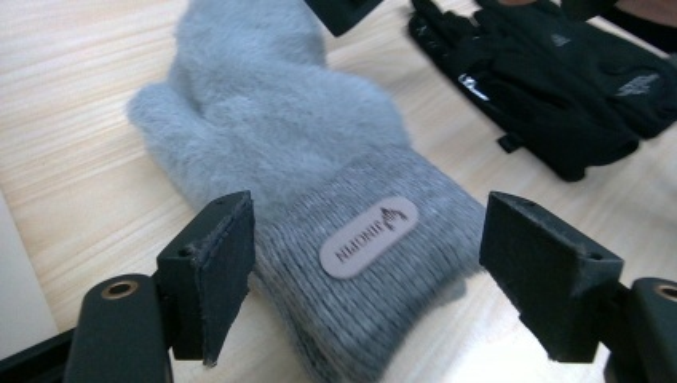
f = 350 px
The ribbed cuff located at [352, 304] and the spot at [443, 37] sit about 10 inches from each other.
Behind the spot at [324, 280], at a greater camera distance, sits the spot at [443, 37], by 7 inches.
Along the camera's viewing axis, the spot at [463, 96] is 11 inches out.
